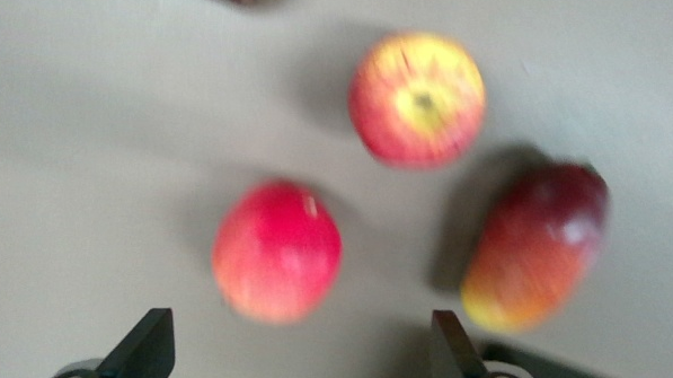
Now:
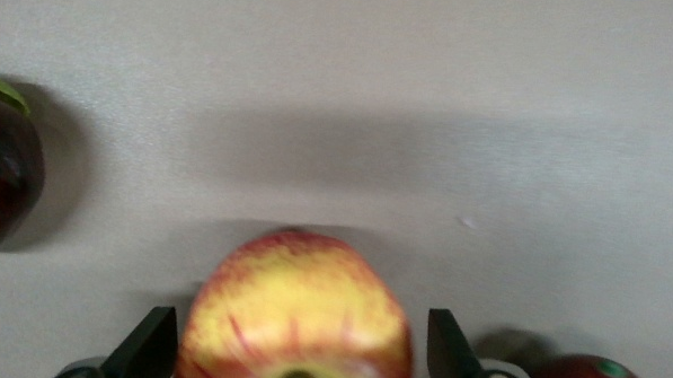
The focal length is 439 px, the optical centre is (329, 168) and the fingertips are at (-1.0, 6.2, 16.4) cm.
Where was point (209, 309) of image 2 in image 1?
[390, 48]
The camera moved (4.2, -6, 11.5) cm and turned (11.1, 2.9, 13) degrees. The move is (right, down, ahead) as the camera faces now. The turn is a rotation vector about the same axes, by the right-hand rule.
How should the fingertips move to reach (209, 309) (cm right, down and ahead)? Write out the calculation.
Same point in image 1: (390, 48)
Lens distortion: small
Without the rotation = (390, 48) rotated by (-11.1, -2.9, -13) degrees = (348, 128)
Parallax in y = 128 − 309 = -181 px
Pixels from centre = 128 − 168 = -40 px
Depth = (focal length × move down − pixels from centre × move ahead) ÷ parallax = (439 × (-6) − (-40) × 11.5) ÷ (-181) = (-2634 − (-460)) ÷ (-181) = -2174 ÷ (-181) = 12.0 cm
Right of the camera = (x − centre x) × depth ÷ focal length = (209 − 329) × 12.0 ÷ 439 = -3.3 cm
Down from the camera = (y − centre y) × depth ÷ focal length = (309 − 168) × 12.0 ÷ 439 = 3.9 cm
Offset = (right, down, depth) − fingertips = (-3.3, 3.9, 12.0) − (-1.0, 6.2, 16.4) = (-2.3, -2.3, -4.4) cm
Would the fingertips close on that exact spot? no
